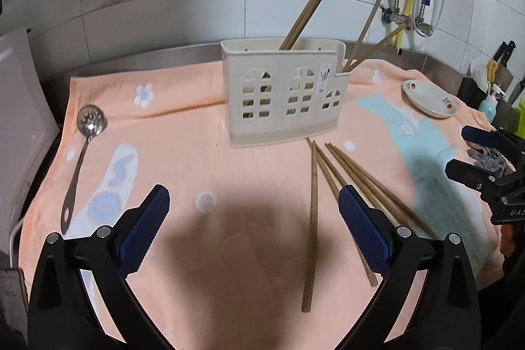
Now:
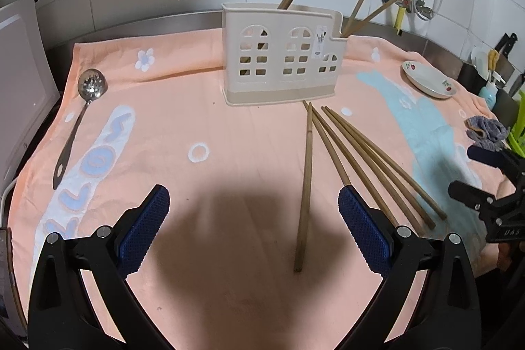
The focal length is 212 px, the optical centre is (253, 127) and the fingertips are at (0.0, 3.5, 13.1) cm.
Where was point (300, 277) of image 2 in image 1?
[308, 316]
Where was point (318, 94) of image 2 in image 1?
[321, 129]
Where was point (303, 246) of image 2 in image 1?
[310, 289]
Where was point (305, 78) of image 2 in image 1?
[308, 115]
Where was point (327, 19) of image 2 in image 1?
[331, 56]
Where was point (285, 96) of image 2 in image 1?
[289, 134]
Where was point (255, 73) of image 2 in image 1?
[259, 115]
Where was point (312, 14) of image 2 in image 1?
[316, 53]
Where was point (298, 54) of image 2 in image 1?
[301, 94]
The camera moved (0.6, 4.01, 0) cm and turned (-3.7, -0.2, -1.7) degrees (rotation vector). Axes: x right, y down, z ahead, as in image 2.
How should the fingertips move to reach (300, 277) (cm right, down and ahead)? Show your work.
Match in image 1: (308, 316)
Lens distortion: too large to triangulate
Depth by eye ≈ 13.8 cm
Right of the camera ≈ 3.8 cm
Down from the camera ≈ 12.2 cm
From the fingertips = (right, down, depth) - fingertips = (3.8, 12.2, 13.8) - (0.0, 3.5, 13.1) = (3.8, 8.7, 0.7) cm
Between the fingers? no
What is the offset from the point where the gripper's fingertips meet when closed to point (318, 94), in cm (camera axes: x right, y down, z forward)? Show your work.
Match in image 1: (321, 129)
Lens distortion: too large to triangulate
Depth by eye ≈ 34.0 cm
Right of the camera ≈ 10.8 cm
Down from the camera ≈ -5.5 cm
From the fingertips = (right, down, depth) - fingertips = (10.8, -5.5, 34.0) - (0.0, 3.5, 13.1) = (10.8, -9.0, 20.9) cm
Between the fingers? no
